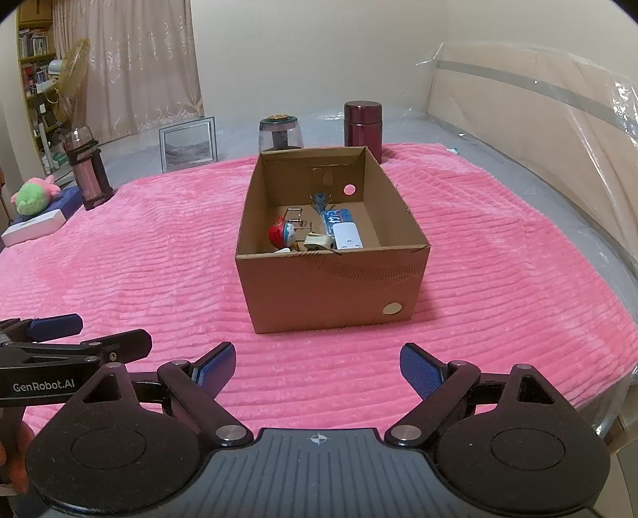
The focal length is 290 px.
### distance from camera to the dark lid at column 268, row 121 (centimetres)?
The dark lid at column 268, row 121 sits about 70.7 cm away.

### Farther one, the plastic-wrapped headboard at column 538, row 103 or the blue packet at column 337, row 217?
the plastic-wrapped headboard

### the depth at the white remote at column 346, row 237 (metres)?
It's about 0.458 m away.

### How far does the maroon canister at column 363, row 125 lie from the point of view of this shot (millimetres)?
The camera is 733 mm from the maroon canister at column 363, row 125.

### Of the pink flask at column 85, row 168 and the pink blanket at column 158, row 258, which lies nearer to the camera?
The pink blanket is nearer the lens.

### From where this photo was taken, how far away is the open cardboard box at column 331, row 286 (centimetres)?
It's 32.6 cm away.

